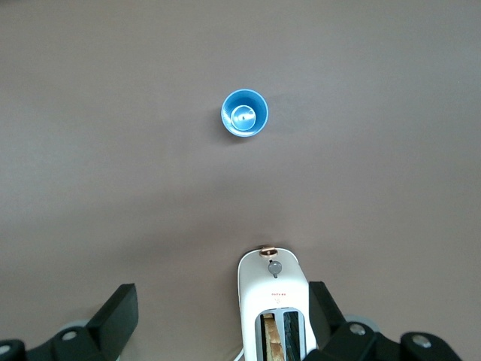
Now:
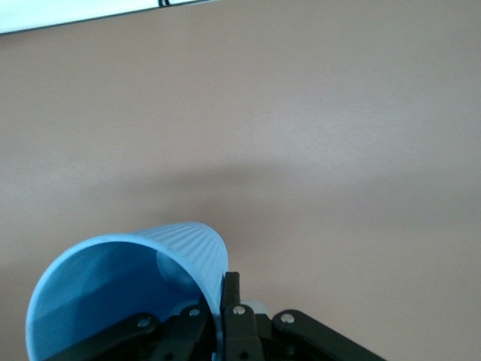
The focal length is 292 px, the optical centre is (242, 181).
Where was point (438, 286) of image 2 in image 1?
[331, 151]
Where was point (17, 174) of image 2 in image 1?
[37, 98]
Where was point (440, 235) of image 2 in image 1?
[330, 117]
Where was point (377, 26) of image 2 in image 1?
out of view
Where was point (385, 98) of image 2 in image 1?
[289, 29]
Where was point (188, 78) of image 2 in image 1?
[158, 21]
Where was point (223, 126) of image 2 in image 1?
[185, 53]
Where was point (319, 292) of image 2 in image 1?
[257, 163]
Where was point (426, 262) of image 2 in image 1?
[323, 136]
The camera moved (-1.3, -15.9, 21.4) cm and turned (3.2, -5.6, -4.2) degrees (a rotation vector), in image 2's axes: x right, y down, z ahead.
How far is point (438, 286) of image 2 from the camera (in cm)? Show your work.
Same point in image 1: (331, 151)
Lens distortion: small
Without the rotation = (331, 151) rotated by (-3.2, 5.6, 4.2) degrees = (364, 174)
Shift in y = 174 - 286 = -112 px
Pixels from centre = 174 - 181 = -7 px
Depth = (focal length * move down - pixels from centre * move ahead) / shift = (292 * (-15.9) - (-7) * 21.4) / (-112) = (-4642.8 - (-149.8)) / (-112) = -4493 / (-112) = 40.1 cm
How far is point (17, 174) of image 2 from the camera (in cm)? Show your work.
Same point in image 1: (37, 98)
Lens distortion: small
Without the rotation = (37, 98) rotated by (-3.2, 5.6, 4.2) degrees = (85, 107)
Shift in x = 85 - 17 = 68 px
Pixels from centre = 85 - 242 = -157 px
Depth = (focal length * move right - pixels from centre * move ahead) / shift = (292 * (-1.3) - (-157) * 21.4) / 68 = (-379.6 - (-3359.8)) / 68 = 2980.2 / 68 = 43.8 cm
